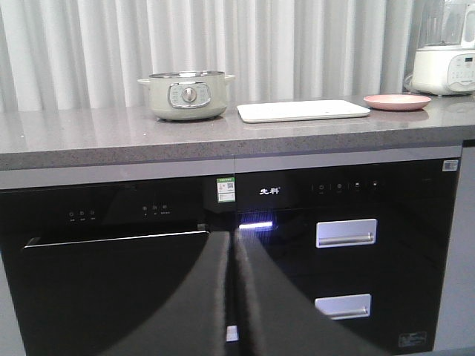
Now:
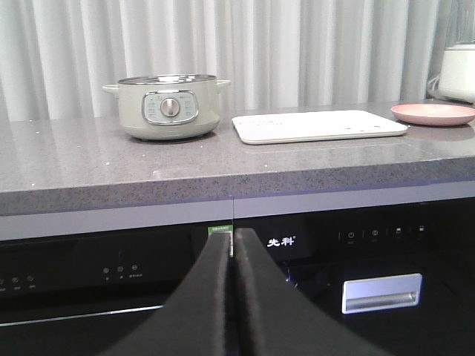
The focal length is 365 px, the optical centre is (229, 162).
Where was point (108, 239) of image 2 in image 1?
[146, 185]
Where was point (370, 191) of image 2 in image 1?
[334, 154]
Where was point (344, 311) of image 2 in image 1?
[317, 246]
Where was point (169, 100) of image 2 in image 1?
[188, 89]
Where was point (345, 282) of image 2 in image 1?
[318, 223]
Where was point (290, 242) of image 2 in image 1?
[276, 192]
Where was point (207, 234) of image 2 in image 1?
[216, 183]
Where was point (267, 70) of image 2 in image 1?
[267, 67]
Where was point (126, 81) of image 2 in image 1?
[155, 75]
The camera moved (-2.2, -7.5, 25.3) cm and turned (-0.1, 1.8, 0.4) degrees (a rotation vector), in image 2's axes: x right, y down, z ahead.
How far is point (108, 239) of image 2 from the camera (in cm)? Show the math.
Match in image 1: (146, 185)
Lens distortion: small
With the camera's turn undone = (146, 185) rotated by (0.1, -1.8, -0.4) degrees = (134, 185)
Shift in y = 185 - 239 = -54 px
Pixels from centre = 185 - 162 = 23 px
Depth = (focal length × move down - pixels from centre × move ahead) / shift = (365 × (-7.5) - 23 × 25.3) / (-54) = (-2737.5 - 581.9) / (-54) = -3319.4 / (-54) = 61.5 cm
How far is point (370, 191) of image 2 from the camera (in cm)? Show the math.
Match in image 1: (334, 154)
Lens distortion: small
With the camera's turn undone = (334, 154) rotated by (0.1, -1.8, -0.4) degrees = (322, 153)
Shift in x = 322 - 370 = -48 px
Pixels from centre = 322 - 229 = 93 px
Depth = (focal length × move right - pixels from centre × move ahead) / shift = (365 × (-2.2) - 93 × 25.3) / (-48) = (-803 - 2352.9) / (-48) = -3155.9 / (-48) = 65.7 cm
